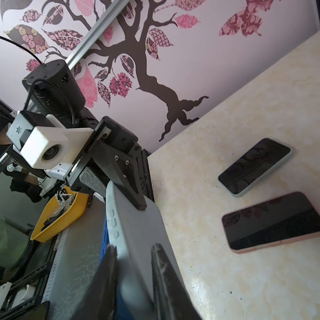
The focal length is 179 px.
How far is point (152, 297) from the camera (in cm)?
8.0
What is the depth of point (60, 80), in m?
0.249
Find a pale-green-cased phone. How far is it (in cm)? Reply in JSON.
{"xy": [255, 166], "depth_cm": 40.2}
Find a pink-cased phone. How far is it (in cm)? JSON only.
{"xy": [273, 221], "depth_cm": 31.7}
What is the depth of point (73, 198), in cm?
95.8
